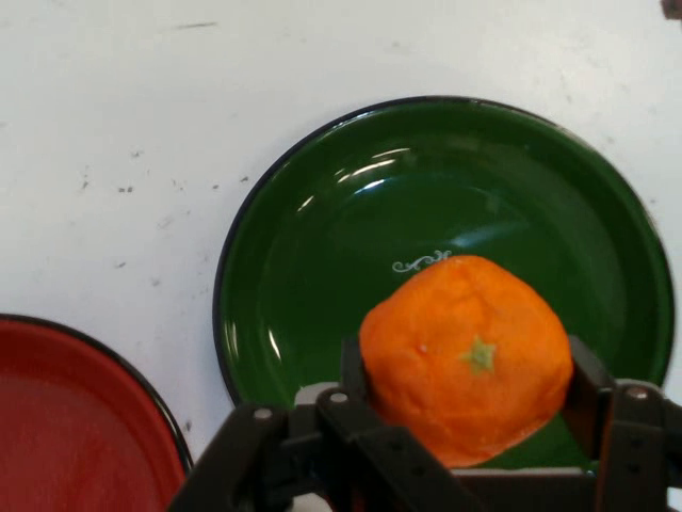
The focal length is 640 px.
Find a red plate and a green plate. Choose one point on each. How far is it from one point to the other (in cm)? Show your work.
Red plate: at (93, 442), depth ≈ 32.9 cm
Green plate: at (406, 184), depth ≈ 37.5 cm
Difference across the image ≈ 21.3 cm
Depth difference = 37.5 − 32.9 = 4.6 cm
Total distance = √(difference across the image² + depth difference²) = √(21.3² + 4.6²) = 21.8 cm
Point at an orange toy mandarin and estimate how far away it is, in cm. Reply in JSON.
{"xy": [465, 349], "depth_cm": 15.7}
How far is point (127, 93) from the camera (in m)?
0.424
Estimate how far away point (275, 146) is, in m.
0.399
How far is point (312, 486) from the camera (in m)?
0.132
